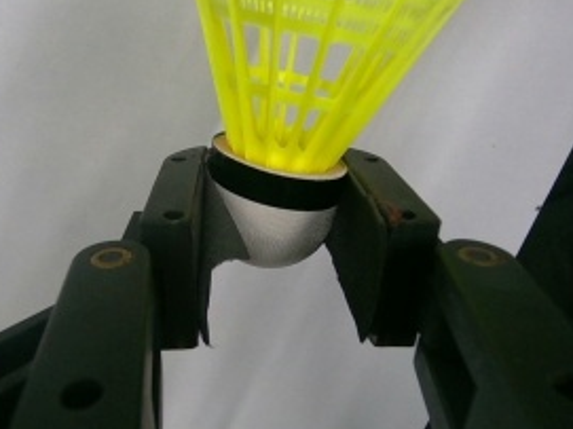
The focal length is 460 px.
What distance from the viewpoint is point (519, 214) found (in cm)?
17.8

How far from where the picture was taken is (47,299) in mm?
148

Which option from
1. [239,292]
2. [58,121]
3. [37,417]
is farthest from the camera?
[239,292]

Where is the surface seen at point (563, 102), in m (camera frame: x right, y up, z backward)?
(0.100, 0.041, -0.174)

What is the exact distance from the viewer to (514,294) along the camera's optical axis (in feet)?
0.227

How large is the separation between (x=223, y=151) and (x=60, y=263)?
8.4 cm

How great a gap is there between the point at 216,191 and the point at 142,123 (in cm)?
6.0

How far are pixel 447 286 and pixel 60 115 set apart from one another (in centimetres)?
12.6

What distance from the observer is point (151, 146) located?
14.8cm

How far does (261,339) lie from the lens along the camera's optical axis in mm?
165

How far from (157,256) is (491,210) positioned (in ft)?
0.456

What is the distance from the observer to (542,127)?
6.87 inches

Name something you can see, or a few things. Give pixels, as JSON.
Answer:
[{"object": "yellow shuttlecock", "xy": [297, 89]}]

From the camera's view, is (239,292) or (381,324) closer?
(381,324)

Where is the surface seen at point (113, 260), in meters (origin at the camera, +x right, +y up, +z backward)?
(-0.028, -0.008, -0.073)

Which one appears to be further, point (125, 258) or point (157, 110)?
point (157, 110)

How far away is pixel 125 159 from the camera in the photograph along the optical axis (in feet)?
0.481

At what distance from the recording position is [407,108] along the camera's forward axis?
16.3 cm
